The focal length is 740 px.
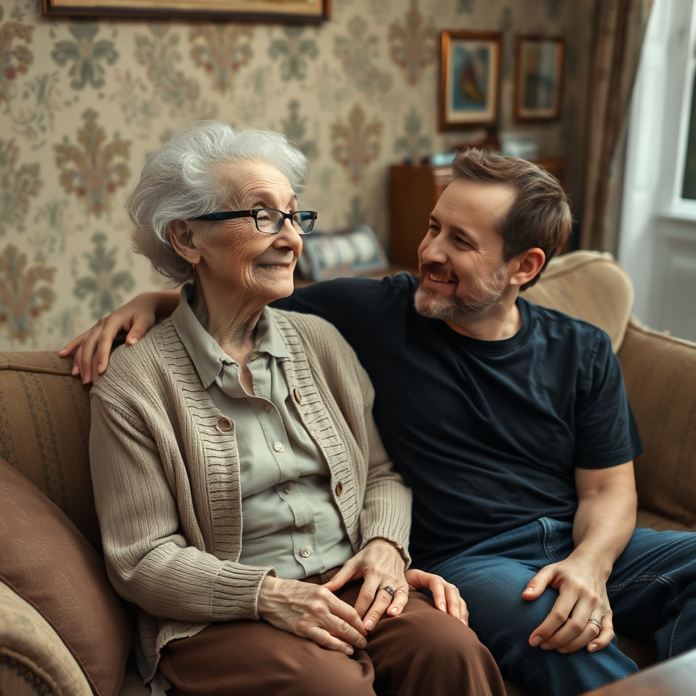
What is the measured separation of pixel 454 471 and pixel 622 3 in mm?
3138

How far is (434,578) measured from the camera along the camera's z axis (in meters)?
1.33

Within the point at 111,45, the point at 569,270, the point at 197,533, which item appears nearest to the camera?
the point at 197,533

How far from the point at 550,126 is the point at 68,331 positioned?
3.01 meters

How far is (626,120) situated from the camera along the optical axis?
12.5 feet

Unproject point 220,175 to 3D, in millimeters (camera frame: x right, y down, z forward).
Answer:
(-235, -318, 1358)

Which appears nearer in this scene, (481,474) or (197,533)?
(197,533)

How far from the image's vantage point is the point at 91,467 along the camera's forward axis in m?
1.29

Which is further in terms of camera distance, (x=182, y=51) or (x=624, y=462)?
(x=182, y=51)

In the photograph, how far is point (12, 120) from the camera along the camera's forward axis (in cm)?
293

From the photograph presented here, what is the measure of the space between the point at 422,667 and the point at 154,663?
1.48 feet

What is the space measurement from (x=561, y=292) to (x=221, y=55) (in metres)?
2.07

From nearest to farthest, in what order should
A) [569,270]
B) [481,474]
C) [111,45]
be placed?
[481,474]
[569,270]
[111,45]

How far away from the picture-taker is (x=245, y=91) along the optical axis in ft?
11.2

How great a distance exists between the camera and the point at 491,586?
1.36 m

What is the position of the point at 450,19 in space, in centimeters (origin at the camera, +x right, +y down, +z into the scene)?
(54, -174, 390)

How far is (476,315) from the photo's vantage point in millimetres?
1567

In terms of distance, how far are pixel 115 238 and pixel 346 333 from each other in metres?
1.99

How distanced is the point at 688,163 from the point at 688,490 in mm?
2646

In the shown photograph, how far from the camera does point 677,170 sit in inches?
153

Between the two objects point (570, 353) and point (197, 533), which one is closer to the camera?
point (197, 533)

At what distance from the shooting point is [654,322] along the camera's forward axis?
13.4ft

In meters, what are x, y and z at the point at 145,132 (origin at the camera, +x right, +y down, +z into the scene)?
(-0.89, -0.94, 3.23)
